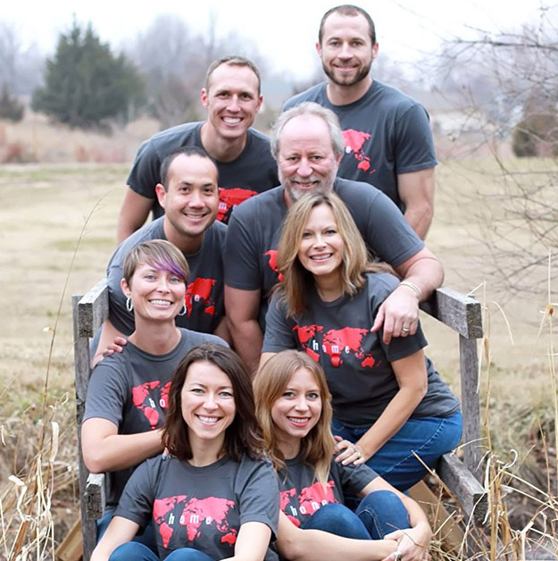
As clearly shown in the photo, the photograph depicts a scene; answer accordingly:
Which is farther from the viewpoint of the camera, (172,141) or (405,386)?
(172,141)

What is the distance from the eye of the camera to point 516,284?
625 cm

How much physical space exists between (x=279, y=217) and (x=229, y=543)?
4.37ft

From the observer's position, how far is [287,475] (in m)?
3.23

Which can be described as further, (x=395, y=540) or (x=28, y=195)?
(x=28, y=195)

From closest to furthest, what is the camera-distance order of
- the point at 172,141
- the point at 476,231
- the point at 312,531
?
the point at 312,531, the point at 172,141, the point at 476,231

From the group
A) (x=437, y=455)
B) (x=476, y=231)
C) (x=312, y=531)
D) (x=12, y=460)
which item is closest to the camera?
(x=312, y=531)

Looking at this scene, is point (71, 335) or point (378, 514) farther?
point (71, 335)

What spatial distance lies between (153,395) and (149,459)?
0.30 m

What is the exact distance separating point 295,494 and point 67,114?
36929mm

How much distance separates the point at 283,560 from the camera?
3.13m

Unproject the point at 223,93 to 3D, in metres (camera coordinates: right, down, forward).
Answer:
(-0.23, -0.78, 4.27)

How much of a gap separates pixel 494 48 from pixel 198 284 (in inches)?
121

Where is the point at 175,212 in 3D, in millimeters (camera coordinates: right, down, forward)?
(-379, -250, 3762)

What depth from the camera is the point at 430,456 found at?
365cm

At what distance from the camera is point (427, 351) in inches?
346

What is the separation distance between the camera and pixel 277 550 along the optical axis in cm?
309

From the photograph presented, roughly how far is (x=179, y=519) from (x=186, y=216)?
122cm

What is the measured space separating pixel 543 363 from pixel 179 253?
199 inches

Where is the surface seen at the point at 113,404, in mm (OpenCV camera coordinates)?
(-532, 399, 3316)

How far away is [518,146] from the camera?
7895 millimetres

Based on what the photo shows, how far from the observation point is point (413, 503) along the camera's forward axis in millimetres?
3295

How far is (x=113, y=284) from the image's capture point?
3787 millimetres
